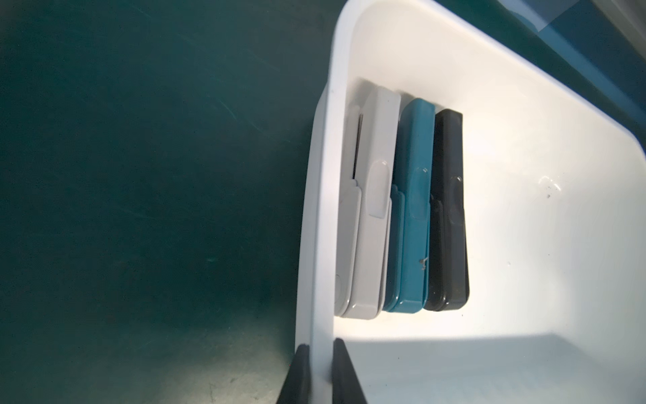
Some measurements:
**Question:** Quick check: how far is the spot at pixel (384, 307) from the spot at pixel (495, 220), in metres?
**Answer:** Approx. 0.15 m.

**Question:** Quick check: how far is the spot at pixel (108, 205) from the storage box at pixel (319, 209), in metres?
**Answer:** Approx. 0.12 m.

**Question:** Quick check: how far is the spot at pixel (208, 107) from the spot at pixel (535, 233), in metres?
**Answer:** Approx. 0.32 m.

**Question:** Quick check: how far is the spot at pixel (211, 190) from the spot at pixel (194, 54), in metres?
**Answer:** Approx. 0.08 m.

